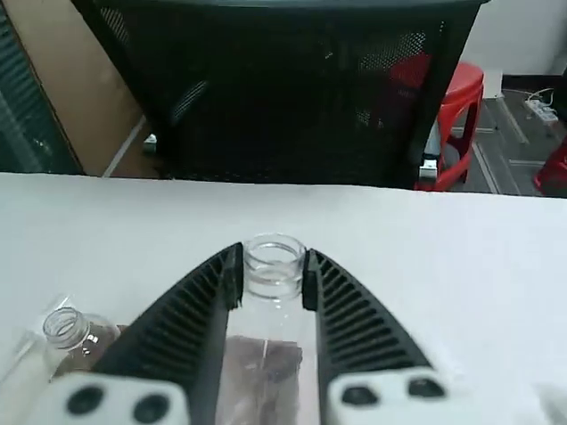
Along the camera's viewing axis, the white table at x=443, y=240 is 417mm out.
The segment joining point x=229, y=158 and point x=535, y=25 has a length of 1815mm.
Measured from the camera, point x=565, y=163 is 1399mm away.
